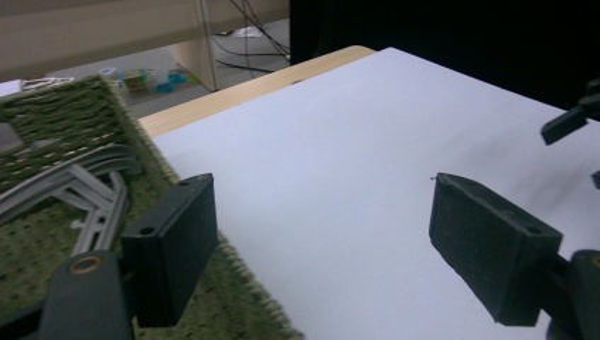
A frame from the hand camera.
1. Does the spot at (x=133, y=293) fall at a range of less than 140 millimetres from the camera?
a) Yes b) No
a
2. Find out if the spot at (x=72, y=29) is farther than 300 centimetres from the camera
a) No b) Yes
a
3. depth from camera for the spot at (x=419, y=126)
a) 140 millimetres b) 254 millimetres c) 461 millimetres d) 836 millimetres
c
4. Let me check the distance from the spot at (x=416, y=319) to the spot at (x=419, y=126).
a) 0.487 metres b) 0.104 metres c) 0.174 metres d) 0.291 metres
d
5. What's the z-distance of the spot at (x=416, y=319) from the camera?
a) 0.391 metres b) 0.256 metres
b
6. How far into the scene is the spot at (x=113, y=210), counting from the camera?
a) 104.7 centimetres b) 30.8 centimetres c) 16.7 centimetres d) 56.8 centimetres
b
